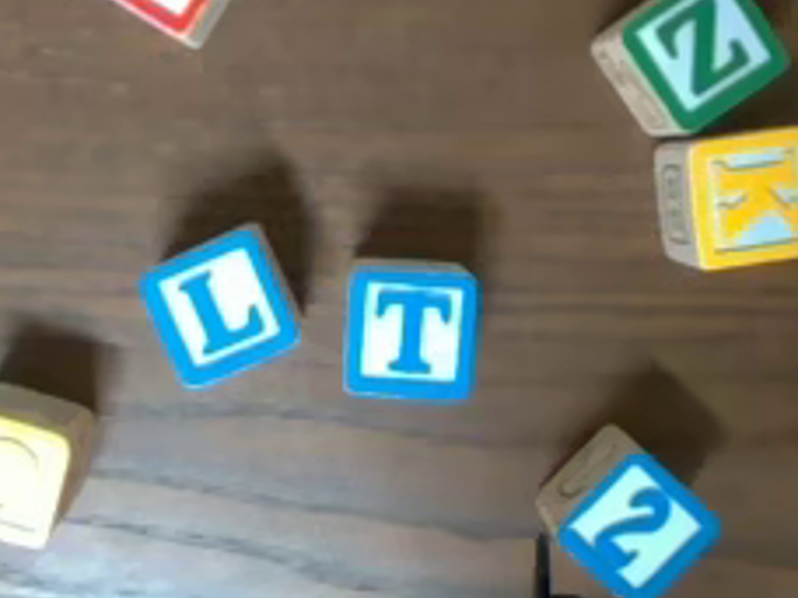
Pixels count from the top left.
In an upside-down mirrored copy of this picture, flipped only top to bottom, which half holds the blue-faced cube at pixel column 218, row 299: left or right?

left

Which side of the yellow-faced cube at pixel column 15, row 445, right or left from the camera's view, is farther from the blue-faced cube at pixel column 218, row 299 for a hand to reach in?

left

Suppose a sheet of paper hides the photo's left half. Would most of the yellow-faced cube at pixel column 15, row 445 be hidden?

yes

